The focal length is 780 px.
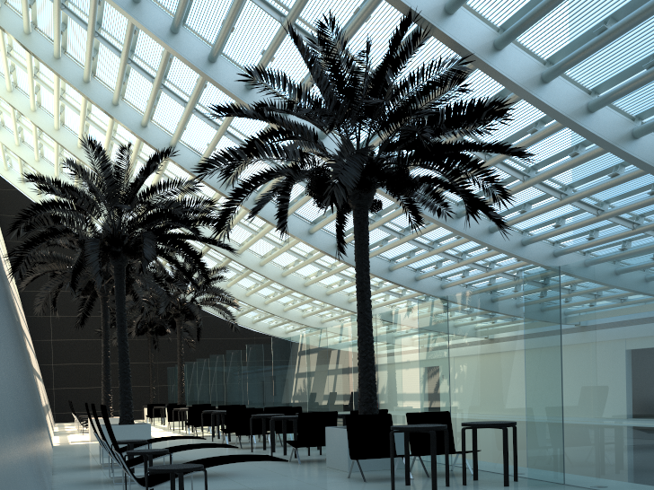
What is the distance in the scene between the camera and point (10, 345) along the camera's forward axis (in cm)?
1015

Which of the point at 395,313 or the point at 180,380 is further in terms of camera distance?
the point at 180,380

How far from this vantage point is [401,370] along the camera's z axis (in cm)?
1374

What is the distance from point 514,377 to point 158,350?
31.5m

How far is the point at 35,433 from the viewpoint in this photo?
1008 centimetres

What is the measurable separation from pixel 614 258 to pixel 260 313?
104ft

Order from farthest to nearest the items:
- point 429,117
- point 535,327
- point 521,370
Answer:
point 429,117 > point 521,370 > point 535,327

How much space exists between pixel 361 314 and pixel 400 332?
1765 millimetres

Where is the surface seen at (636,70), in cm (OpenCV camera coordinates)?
(477, -261, 1305)

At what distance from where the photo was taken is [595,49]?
12368 mm

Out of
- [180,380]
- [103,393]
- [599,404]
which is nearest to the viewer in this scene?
[599,404]

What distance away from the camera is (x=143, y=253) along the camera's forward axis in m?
15.2

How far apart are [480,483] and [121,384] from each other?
932 cm

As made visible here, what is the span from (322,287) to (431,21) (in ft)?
61.8

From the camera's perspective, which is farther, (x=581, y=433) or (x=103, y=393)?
(x=103, y=393)

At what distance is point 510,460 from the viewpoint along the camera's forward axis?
406 inches

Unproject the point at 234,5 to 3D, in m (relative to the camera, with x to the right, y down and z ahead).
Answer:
(-1.75, -4.36, 15.90)

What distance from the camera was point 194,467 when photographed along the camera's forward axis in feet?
24.6

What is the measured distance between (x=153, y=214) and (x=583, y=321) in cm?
997

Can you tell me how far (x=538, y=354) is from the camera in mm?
9359

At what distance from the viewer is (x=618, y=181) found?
15530 mm

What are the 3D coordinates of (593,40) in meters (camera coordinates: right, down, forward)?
(3.85, -2.87, 12.33)

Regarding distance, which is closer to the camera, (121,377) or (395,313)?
(395,313)
